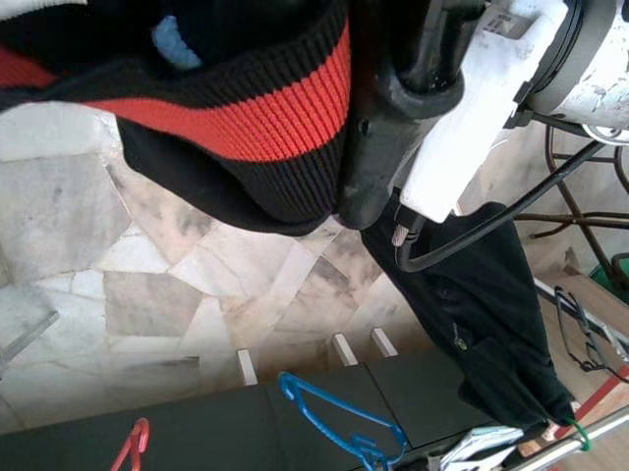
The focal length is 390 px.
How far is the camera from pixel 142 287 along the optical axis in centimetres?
106.7

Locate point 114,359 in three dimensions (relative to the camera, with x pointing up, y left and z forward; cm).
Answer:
(-35.4, 59.8, 117.1)

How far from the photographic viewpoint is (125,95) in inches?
2.84

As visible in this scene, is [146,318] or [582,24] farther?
[146,318]

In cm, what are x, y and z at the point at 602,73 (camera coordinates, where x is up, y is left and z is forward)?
(6.8, -11.7, 15.6)

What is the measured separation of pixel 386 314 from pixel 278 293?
52.9 cm

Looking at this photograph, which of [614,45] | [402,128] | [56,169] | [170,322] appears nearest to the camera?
[402,128]

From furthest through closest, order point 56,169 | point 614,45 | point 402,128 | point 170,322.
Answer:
point 170,322, point 56,169, point 614,45, point 402,128

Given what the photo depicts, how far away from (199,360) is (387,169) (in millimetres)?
1368

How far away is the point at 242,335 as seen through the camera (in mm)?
1323

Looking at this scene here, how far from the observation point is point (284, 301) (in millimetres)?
1311

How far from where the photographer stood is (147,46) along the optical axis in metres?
0.071

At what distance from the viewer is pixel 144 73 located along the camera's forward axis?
68 mm

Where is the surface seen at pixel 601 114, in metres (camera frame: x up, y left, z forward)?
(0.057, -0.128, 0.172)

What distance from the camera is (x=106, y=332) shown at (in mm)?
1103

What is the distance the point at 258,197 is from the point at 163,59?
3.0cm

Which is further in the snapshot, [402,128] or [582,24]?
[582,24]

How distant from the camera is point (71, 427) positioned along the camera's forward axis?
94.5 cm

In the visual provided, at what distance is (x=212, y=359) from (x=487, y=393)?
92.1 cm

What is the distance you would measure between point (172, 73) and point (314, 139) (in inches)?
1.08

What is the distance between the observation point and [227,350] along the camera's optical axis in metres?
1.341

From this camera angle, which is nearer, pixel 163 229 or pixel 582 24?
pixel 582 24

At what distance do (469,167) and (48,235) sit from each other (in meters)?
1.024
